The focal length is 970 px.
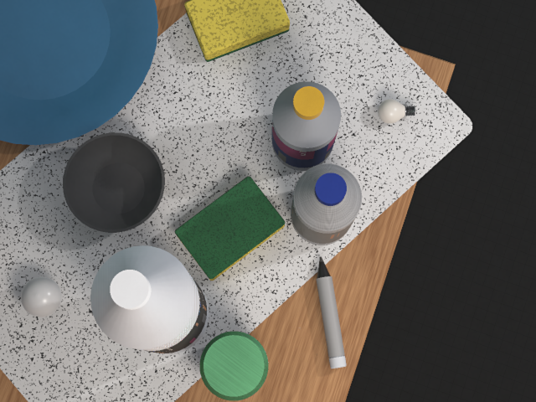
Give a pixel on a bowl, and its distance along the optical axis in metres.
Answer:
(113, 182), 1.078 metres

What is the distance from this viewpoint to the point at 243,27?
108.5 centimetres

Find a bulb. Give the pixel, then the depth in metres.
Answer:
(394, 110), 1.070 metres

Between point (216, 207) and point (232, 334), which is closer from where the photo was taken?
point (232, 334)

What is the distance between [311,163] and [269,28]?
0.163m

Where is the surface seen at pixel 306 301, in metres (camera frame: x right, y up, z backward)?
(0.042, -0.109, -1.061)

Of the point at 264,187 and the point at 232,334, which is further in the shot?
the point at 264,187

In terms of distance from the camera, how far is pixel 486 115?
75.56 inches

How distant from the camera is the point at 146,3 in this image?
1098mm

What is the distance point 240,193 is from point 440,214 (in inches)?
35.65

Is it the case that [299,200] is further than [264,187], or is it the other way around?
[264,187]

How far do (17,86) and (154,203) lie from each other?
0.697 feet

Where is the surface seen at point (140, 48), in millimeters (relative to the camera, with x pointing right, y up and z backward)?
(-143, 171, -1092)

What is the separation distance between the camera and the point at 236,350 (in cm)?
93.0

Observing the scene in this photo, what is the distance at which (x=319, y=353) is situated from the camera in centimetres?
105.1

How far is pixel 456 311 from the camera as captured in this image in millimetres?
1852

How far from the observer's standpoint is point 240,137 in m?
1.092

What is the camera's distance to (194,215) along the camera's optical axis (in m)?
1.053

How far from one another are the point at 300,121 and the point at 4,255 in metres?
0.368
